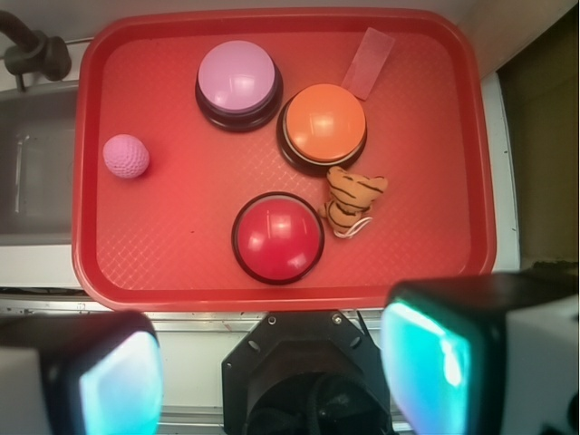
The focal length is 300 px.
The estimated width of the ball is 4 cm.
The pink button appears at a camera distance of 27 cm.
